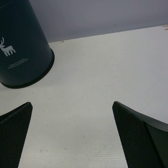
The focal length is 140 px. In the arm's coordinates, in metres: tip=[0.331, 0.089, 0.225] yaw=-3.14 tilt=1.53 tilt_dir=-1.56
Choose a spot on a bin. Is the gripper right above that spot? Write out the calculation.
Bin: pixel (11, 45)
Going straight down, the gripper lands at: (94, 148)
Offset right in the image ≈ -0.177 m
Offset up in the image ≈ 0.222 m
Image right, in the arm's axes = (cos(yaw), sin(yaw)) = (cos(-3.14), sin(-3.14)) = (-1.000, -0.002)
Image up, in the arm's axes = (-sin(yaw), cos(yaw)) = (0.002, -1.000)
Move = offset right × image right + offset up × image up = -0.177 × (-1.000, -0.002) + 0.222 × (0.002, -1.000) = (0.177, -0.222) m
Target = tip + move = (0.331, 0.089) + (0.177, -0.222) = (0.508, -0.133) m
Distance to move = √(0.177² + (-0.222)²) = 0.284 m
Lined up (within 0.02 m)? 0.284 ≥ 0.02, so no
